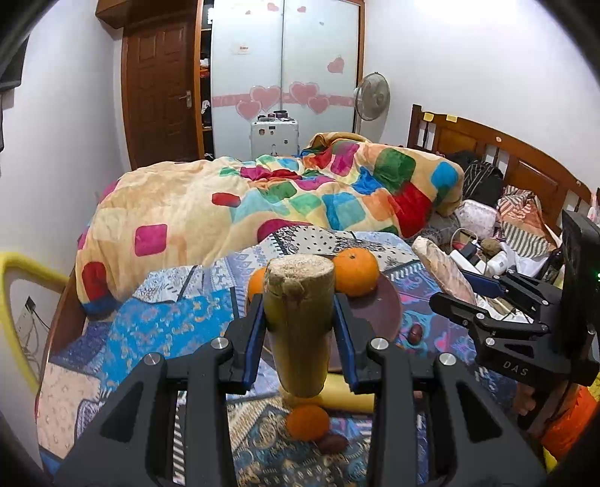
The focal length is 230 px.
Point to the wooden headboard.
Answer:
(506, 157)

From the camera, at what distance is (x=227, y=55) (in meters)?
1.379

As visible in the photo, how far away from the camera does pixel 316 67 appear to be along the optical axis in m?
1.656

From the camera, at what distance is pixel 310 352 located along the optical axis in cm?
10.6

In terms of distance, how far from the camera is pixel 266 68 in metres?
1.548

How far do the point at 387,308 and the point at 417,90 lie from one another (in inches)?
69.86

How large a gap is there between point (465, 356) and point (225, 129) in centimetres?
208.2

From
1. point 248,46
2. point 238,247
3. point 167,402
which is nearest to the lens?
point 167,402

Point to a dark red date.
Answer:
(333, 443)

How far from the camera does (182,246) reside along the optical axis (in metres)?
0.465

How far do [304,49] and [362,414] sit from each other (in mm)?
2313

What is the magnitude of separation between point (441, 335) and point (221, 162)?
3.120 ft

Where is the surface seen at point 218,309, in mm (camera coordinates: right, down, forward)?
(-110, 90, 285)

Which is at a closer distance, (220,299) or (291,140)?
(220,299)

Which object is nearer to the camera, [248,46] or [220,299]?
[220,299]

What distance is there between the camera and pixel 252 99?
168.3 centimetres

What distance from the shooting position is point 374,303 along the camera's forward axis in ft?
0.941

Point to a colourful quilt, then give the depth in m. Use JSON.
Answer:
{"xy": [300, 195], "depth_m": 0.655}

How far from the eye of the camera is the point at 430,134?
1.316 m

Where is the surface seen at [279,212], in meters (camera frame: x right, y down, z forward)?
(-0.052, -0.070, 0.552)

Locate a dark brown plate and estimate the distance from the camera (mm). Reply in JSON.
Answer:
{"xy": [379, 311], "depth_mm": 273}
